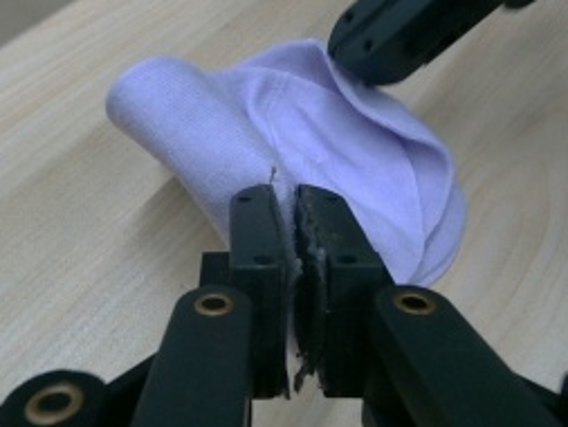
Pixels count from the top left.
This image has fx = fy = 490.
How far off is the surface at [391, 419] from the surface at [3, 43]? Round it. 19 centimetres.
How far off is the surface at [394, 331] from the surface at [512, 167]? Round it. 15 centimetres.
How far off is the surface at [248, 156] from the surface at [200, 34]? Round it. 12 centimetres.
